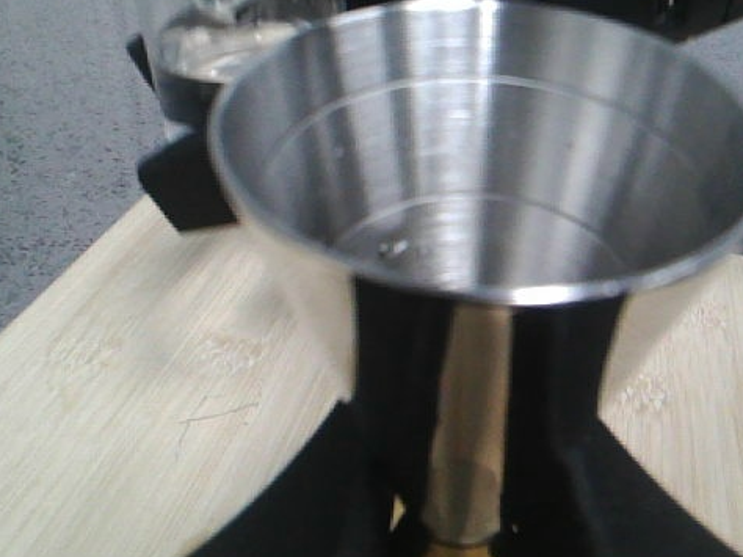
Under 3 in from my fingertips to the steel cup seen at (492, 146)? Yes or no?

Yes

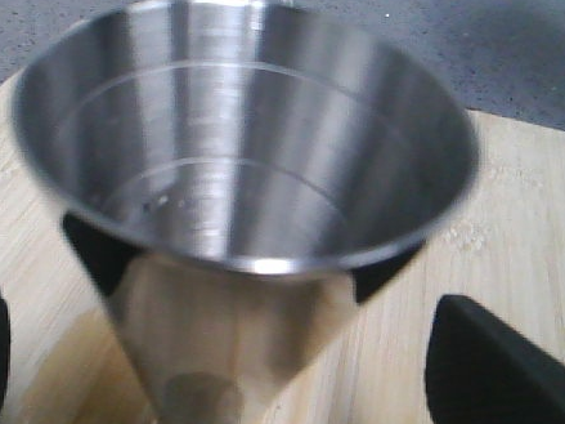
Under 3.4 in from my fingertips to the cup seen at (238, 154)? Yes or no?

Yes

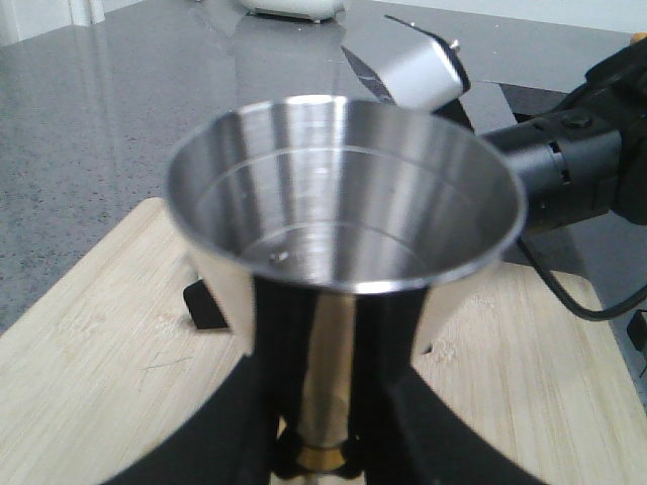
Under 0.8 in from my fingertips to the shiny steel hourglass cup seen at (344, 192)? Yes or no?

No

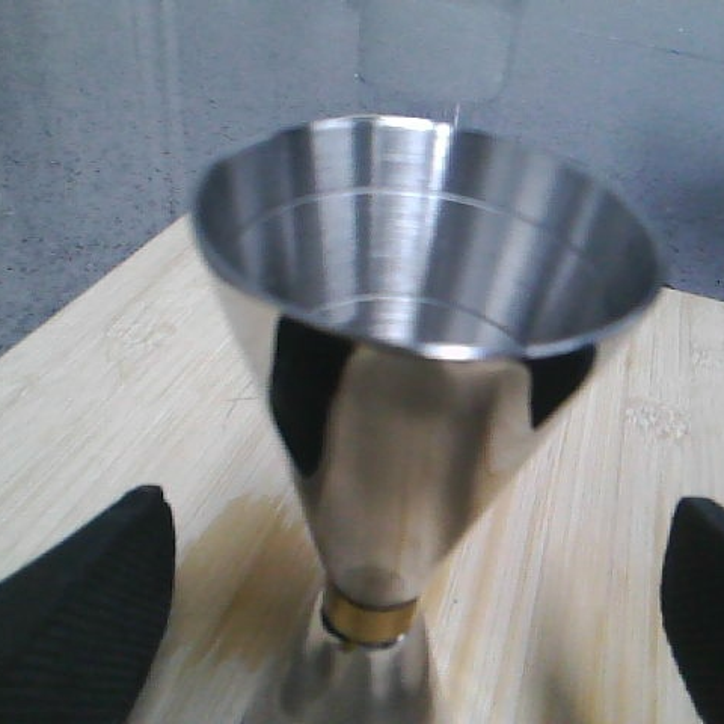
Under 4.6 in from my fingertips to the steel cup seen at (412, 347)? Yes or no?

Yes

